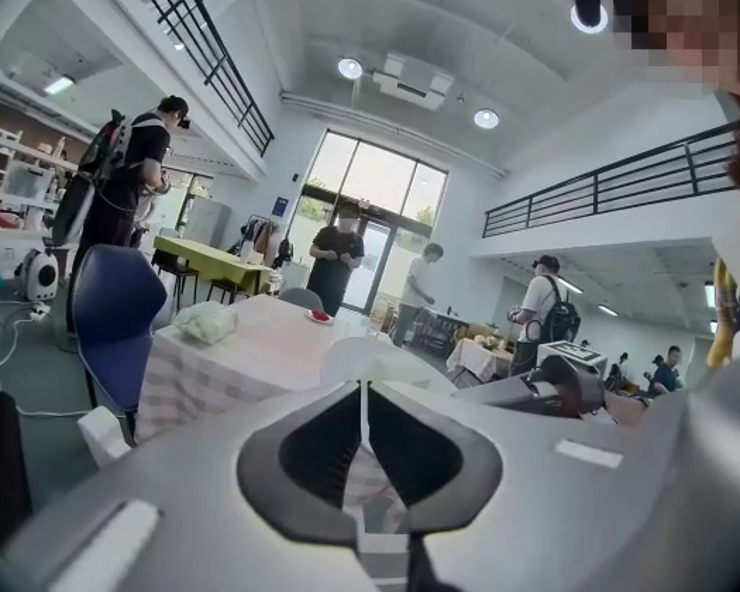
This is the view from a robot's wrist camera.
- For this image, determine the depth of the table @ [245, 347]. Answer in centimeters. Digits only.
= 47.1
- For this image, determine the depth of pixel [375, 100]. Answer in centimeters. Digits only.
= 384.6
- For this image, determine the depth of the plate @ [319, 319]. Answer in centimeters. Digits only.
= 91.8
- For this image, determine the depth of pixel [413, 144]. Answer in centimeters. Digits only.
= 447.9
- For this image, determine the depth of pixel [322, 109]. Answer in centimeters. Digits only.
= 380.6
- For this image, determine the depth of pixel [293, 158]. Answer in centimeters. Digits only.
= 416.9
